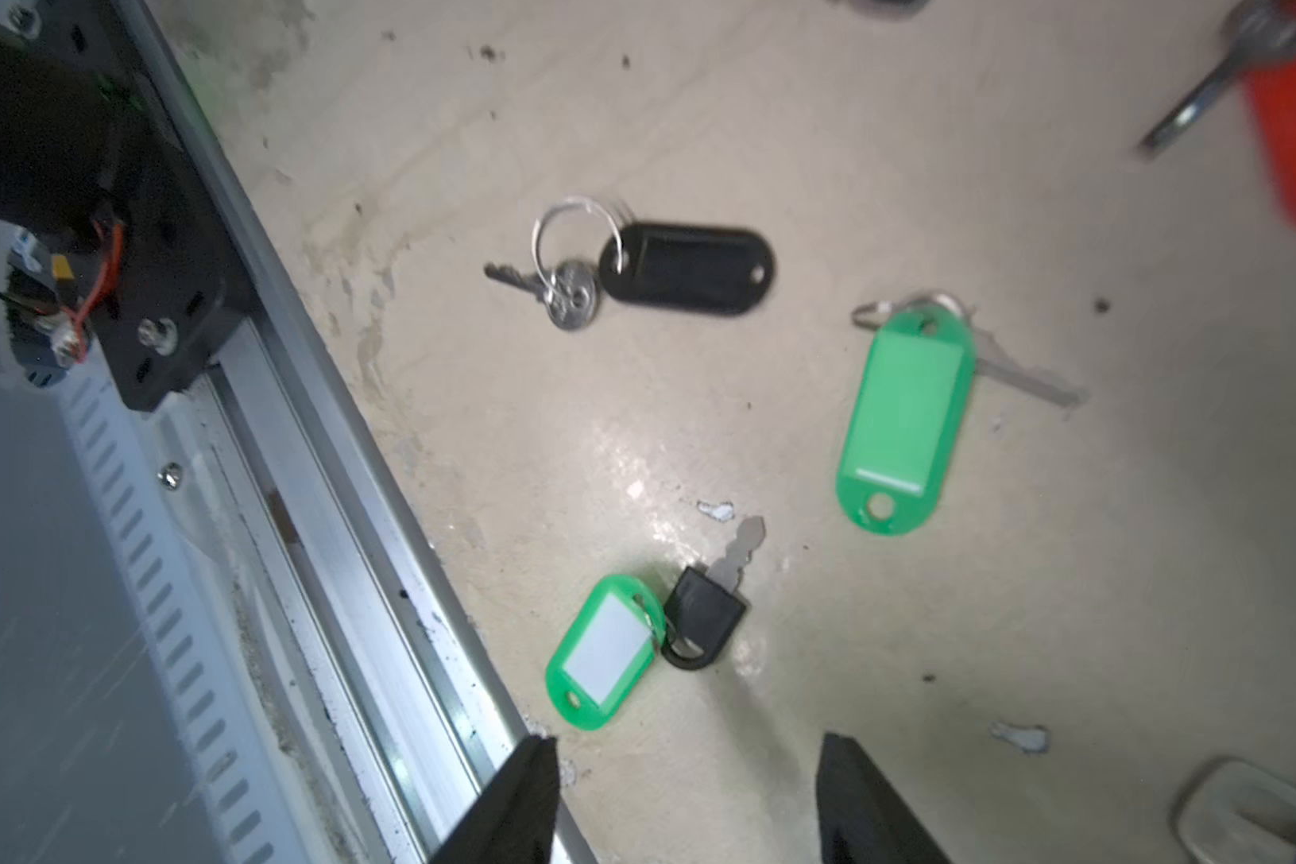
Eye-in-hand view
The arm nudges the green-tagged key near (608, 648) directly toward the silver key near (1275, 26). In which image direction does the green-tagged key near (608, 648) move, left or right?
right

Suppose an object were set at the exact midpoint of the green-tagged key near (608, 648) and the silver key near (1275, 26). Would it show up left of the green-tagged key near (608, 648) in the image?
no

